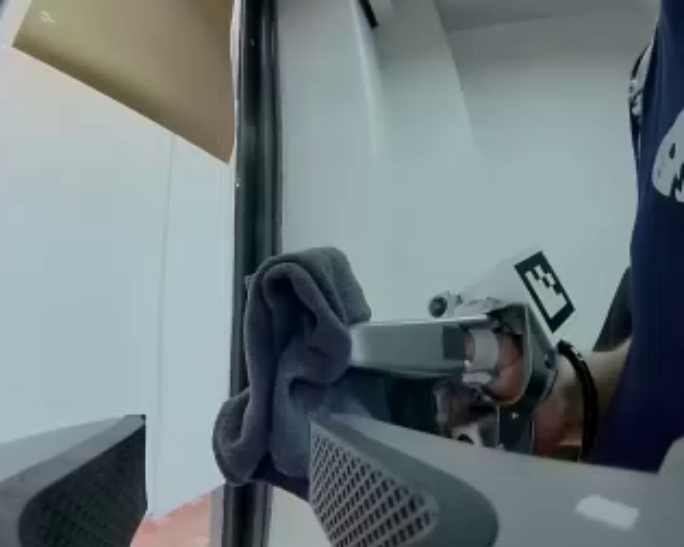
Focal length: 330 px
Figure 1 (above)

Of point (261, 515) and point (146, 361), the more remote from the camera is point (261, 515).
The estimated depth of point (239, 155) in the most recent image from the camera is 33.3in.
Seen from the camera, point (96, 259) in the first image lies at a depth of 16.9in.
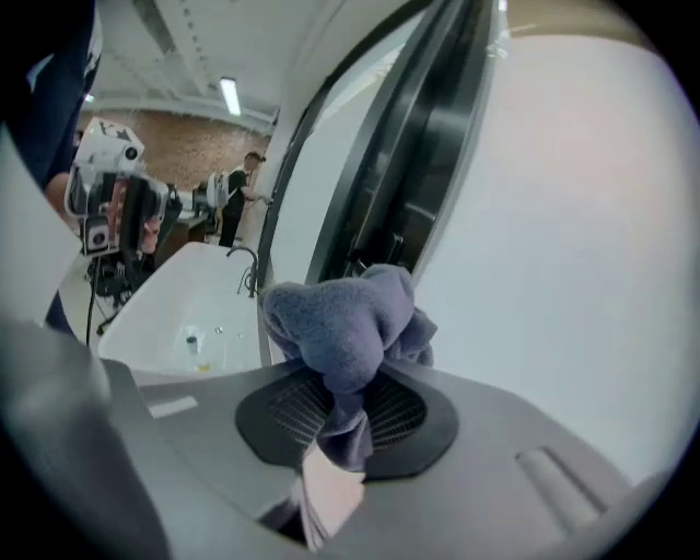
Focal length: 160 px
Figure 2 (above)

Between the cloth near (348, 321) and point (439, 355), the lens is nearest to the cloth near (348, 321).
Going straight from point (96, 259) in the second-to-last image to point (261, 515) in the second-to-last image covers 34.3in.
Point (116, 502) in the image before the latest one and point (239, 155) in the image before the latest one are 35.3in apart.
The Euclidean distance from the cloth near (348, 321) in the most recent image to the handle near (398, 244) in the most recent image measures 6.0in.
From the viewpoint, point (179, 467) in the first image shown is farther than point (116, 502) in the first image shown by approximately 20.5in.
